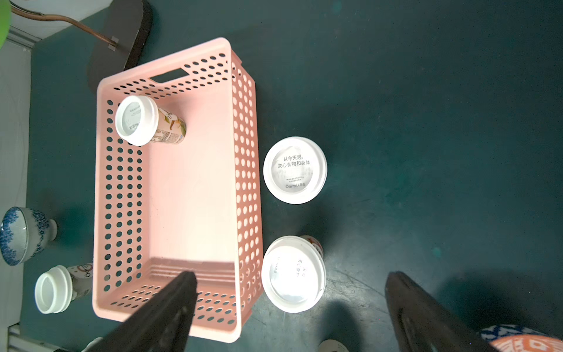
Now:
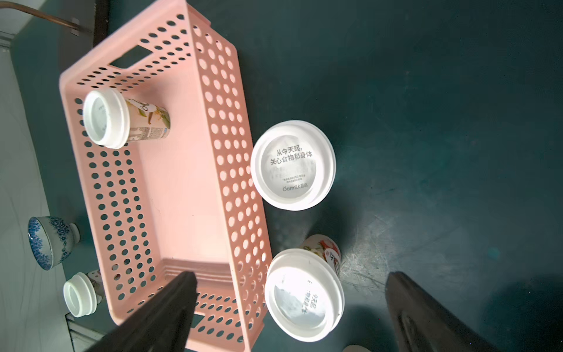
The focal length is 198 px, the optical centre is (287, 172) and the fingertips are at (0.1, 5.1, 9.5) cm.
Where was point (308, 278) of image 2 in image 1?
[299, 257]
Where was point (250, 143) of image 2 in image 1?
[257, 154]
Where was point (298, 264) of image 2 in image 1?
[293, 245]
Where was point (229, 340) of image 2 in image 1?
[219, 322]
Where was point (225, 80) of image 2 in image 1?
[246, 103]
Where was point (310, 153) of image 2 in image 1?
[308, 162]
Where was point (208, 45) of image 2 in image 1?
[238, 77]
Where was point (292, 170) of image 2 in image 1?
[294, 173]
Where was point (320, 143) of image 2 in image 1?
[318, 155]
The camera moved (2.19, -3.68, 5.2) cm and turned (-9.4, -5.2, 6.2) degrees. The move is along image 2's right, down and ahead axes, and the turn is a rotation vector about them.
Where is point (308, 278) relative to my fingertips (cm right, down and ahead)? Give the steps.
In image 1: (299, 257)
Lens distortion: small
With the camera's turn undone = (299, 257) rotated by (9.4, 5.2, -6.2) degrees = (323, 219)
Disparity in y = 219 − 278 = -59 px
Pixels from centre = 219 − 172 = 47 px
Depth = (focal length × move down − pixels from centre × move ahead) ÷ disparity = (198 × (-3.68) − 47 × 5.2) ÷ (-59) = (-728.64 − 244.4) ÷ (-59) = -973.04 ÷ (-59) = 16.5 cm
Right of the camera ≈ 1.8 cm
Down from the camera ≈ 8.3 cm
Offset = (right, down, depth) − fingertips = (1.8, 8.3, 16.5) − (0.1, 5.1, 9.5) = (1.7, 3.2, 7.0) cm
Would closing now pinch that exact spot? no
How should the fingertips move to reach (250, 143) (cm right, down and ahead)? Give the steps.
In image 1: (257, 154)
Lens distortion: small
With the camera's turn undone = (257, 154) rotated by (9.4, 5.2, -6.2) degrees = (271, 123)
Disparity in x = 271 − 250 = 21 px
Pixels from centre = 271 − 287 = -16 px
Depth = (focal length × move right − pixels from centre × move ahead) ÷ disparity = (198 × 2.19 − (-16) × 5.2) ÷ 21 = (433.62 − (-83.2)) ÷ 21 = 516.82 ÷ 21 = 24.6 cm
Right of the camera ≈ -4.5 cm
Down from the camera ≈ -3.4 cm
Offset = (right, down, depth) − fingertips = (-4.5, -3.4, 24.6) − (0.1, 5.1, 9.5) = (-4.6, -8.5, 15.1) cm
Would closing now pinch that exact spot? no
